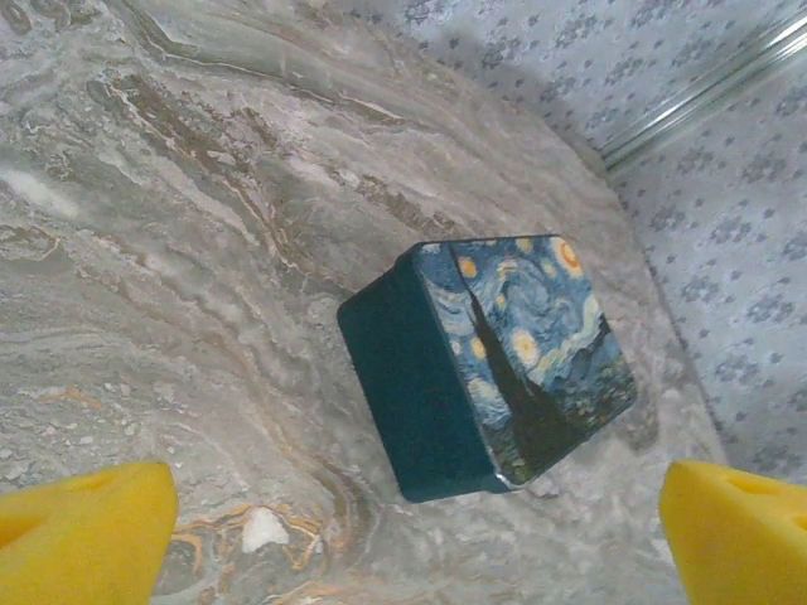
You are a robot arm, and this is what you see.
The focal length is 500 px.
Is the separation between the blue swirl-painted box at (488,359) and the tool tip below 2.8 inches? No.
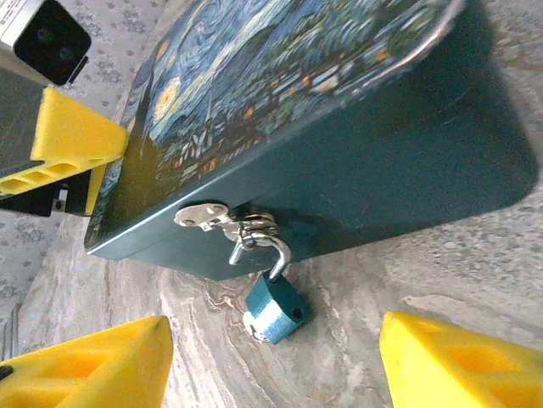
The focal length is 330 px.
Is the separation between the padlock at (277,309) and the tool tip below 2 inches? Yes.
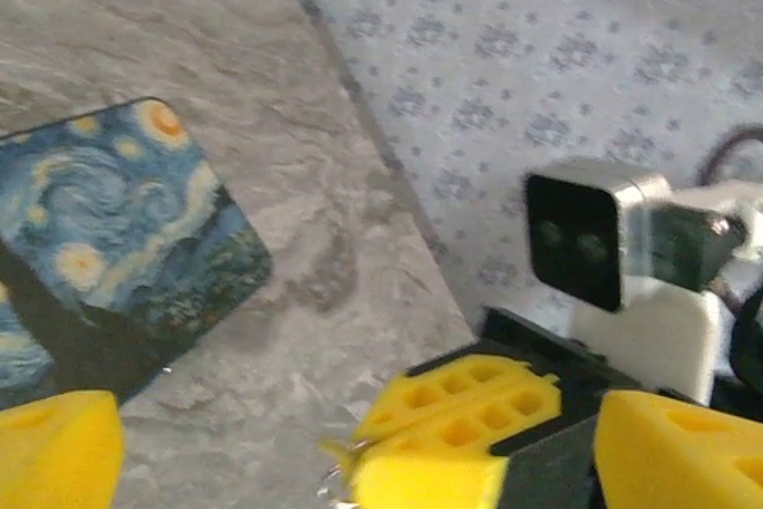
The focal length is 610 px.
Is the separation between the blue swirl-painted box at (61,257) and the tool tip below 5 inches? No.
